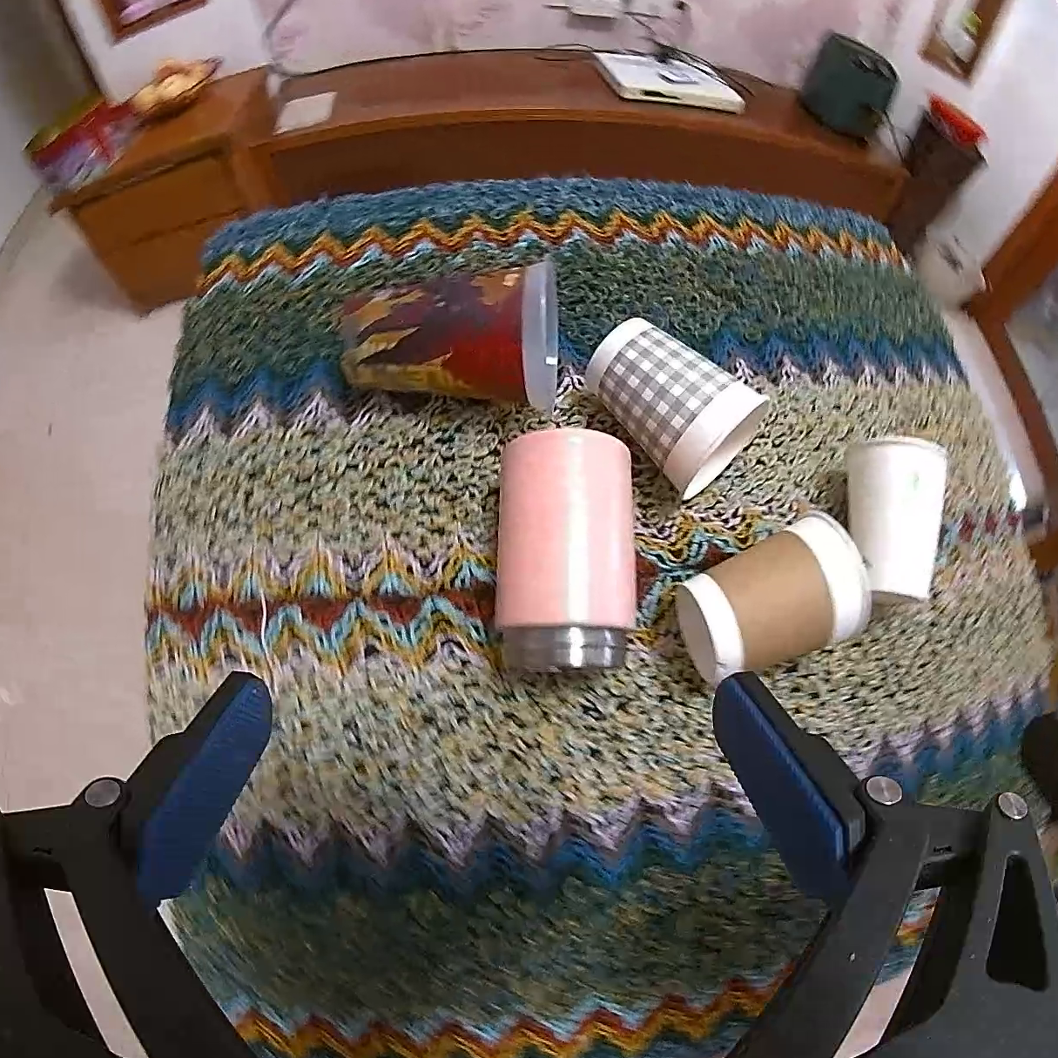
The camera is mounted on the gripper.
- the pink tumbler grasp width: 6 centimeters.
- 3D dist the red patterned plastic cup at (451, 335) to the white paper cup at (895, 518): 26 centimeters.
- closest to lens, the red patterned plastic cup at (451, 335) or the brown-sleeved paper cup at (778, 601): The brown-sleeved paper cup.
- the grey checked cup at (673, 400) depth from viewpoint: 25 centimeters.
